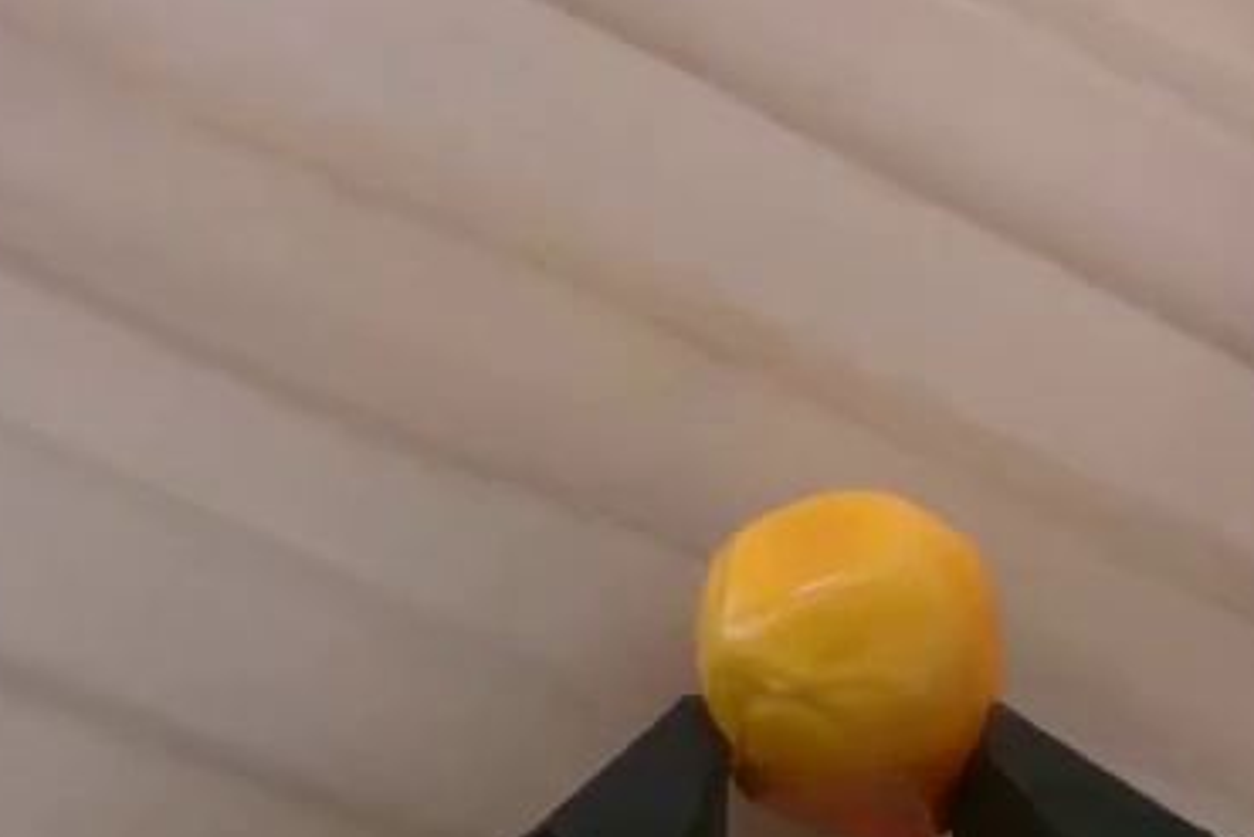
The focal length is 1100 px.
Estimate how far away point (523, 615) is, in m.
0.12
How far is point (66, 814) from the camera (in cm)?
10.9
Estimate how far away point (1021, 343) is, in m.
0.13
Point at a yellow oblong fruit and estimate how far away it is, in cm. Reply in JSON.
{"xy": [848, 635], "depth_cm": 9.2}
